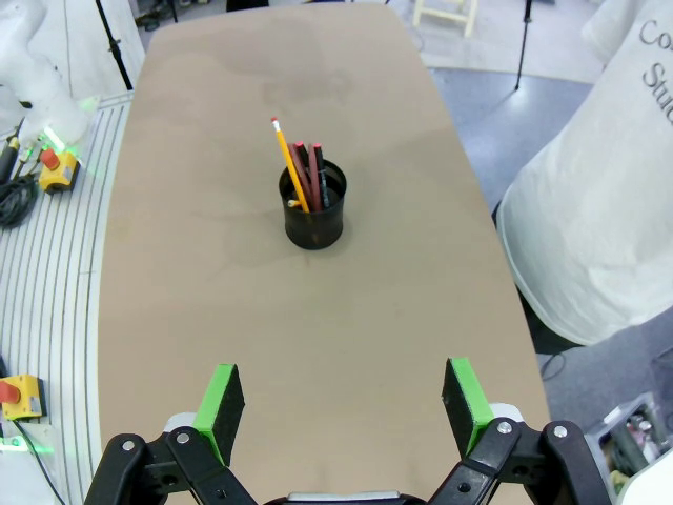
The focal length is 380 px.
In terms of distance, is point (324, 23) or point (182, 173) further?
point (324, 23)

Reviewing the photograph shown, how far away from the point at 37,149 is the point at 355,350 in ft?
2.837

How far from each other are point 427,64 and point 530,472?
100.25 inches

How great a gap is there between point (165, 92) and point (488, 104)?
1981mm

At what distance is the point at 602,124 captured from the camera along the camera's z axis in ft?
1.270

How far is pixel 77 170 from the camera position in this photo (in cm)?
73.0

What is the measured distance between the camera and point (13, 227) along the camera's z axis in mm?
671

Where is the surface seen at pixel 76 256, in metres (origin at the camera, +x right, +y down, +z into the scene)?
(-0.526, -0.010, 0.649)

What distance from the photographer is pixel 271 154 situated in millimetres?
594

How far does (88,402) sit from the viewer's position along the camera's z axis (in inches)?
21.14

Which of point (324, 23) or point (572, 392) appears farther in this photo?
point (572, 392)

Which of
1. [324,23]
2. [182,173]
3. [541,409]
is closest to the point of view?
[541,409]

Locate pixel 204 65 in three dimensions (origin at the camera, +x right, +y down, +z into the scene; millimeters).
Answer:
(-273, -404, 689)

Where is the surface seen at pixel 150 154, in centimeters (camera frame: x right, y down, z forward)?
(-32.0, -18.4, 58.9)

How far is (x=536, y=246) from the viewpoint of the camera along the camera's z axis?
0.556 meters

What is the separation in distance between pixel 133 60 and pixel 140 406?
6.413 feet

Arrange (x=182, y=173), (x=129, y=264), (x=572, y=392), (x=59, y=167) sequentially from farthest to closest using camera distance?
(x=572, y=392) > (x=59, y=167) > (x=182, y=173) > (x=129, y=264)

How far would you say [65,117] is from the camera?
708 millimetres

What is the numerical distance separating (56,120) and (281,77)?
0.553 meters

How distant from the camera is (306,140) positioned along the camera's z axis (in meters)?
0.608

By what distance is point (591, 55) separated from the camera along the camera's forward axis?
8.252 feet

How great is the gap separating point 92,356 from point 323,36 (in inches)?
31.35

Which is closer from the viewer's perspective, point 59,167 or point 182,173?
point 182,173
